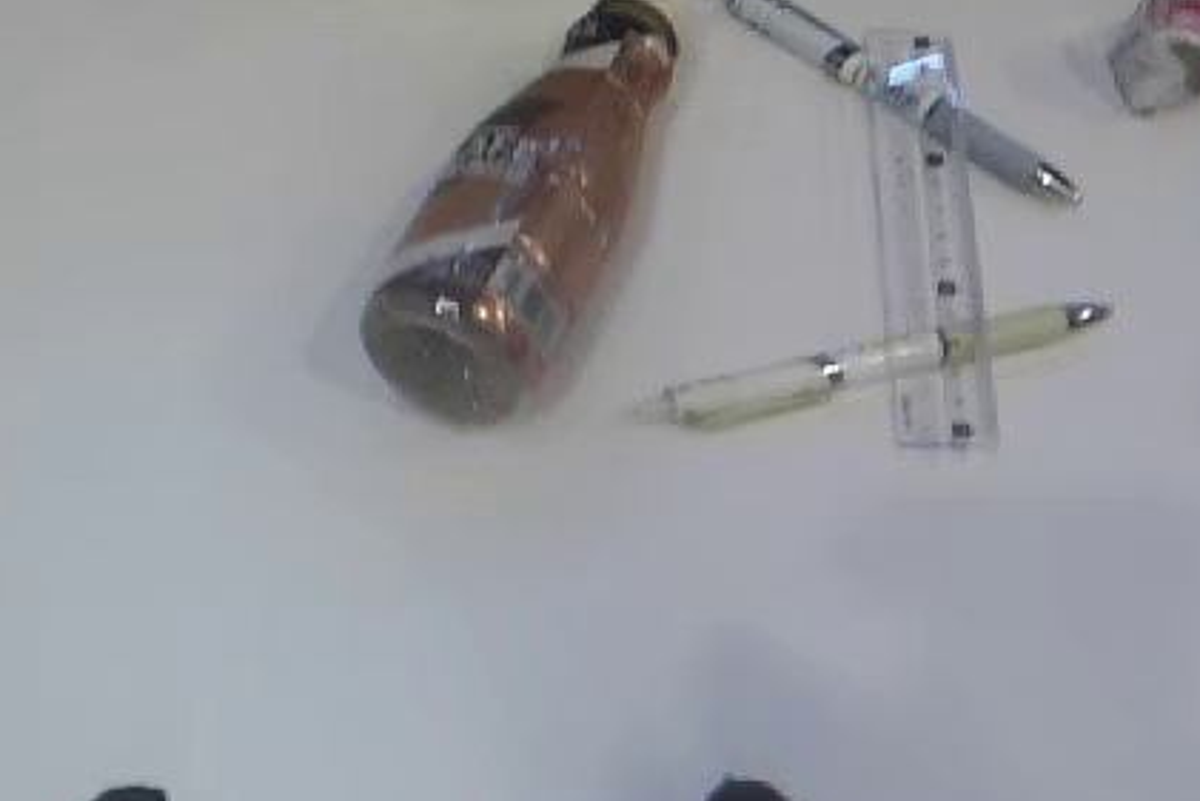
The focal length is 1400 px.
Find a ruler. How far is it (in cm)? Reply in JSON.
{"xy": [939, 363], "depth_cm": 43.0}
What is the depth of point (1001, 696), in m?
0.39
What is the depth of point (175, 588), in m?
0.42
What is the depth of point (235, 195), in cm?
48.5
